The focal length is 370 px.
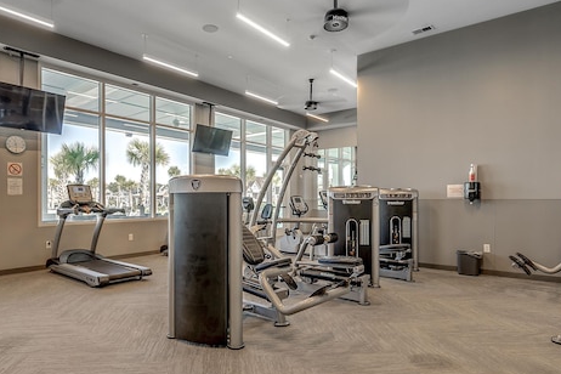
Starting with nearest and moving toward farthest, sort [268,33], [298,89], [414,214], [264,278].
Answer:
[264,278], [268,33], [414,214], [298,89]

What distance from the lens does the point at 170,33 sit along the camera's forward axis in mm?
6301

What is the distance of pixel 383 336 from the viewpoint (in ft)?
10.8

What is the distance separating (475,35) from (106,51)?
6.56 m

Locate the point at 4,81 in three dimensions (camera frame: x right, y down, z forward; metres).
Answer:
(-4.36, -1.66, 5.64)

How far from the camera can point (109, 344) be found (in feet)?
10.0

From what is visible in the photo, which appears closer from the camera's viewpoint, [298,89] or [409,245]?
[409,245]

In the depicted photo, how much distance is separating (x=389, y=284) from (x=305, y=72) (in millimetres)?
5136

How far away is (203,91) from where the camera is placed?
8.83 m

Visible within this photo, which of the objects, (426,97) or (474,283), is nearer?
(474,283)

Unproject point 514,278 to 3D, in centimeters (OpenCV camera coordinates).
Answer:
(352, 138, 577)

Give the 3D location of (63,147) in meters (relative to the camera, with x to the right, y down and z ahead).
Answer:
(-3.93, -0.72, 6.53)

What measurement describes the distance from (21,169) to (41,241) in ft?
4.07

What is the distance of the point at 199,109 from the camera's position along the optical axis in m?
9.08

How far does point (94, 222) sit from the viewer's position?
6865 millimetres

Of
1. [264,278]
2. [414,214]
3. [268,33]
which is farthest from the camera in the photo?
[414,214]

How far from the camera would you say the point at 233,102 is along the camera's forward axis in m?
9.73

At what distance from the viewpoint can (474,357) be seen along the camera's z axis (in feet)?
9.47

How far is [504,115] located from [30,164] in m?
7.77

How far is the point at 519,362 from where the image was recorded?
281cm

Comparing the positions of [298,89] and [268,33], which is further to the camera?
[298,89]

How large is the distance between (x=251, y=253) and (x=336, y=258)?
1262mm

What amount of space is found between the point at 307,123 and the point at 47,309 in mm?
9994
